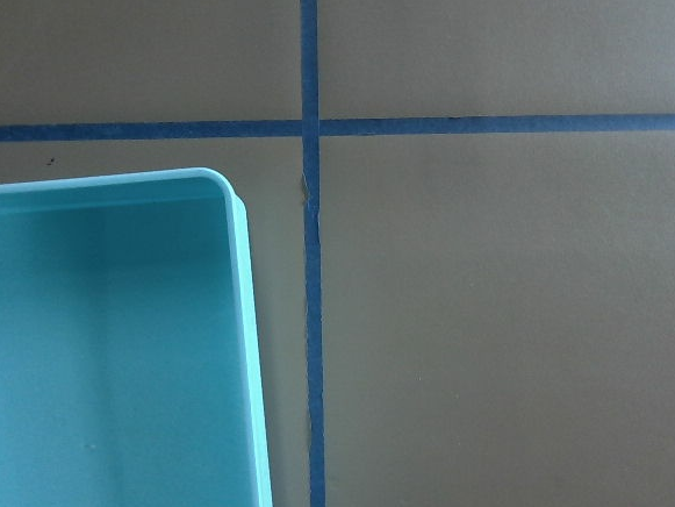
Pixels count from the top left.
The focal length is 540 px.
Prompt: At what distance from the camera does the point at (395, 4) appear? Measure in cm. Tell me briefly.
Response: The point at (395, 4) is at a depth of 33.0cm.

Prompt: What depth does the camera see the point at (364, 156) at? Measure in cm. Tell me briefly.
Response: The z-distance from the camera to the point at (364, 156) is 33.8cm.

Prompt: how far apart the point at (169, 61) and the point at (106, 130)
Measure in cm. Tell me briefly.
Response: The distance from the point at (169, 61) to the point at (106, 130) is 5.8cm.

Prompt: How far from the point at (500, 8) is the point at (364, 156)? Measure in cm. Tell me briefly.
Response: The distance from the point at (364, 156) to the point at (500, 8) is 12.4cm.

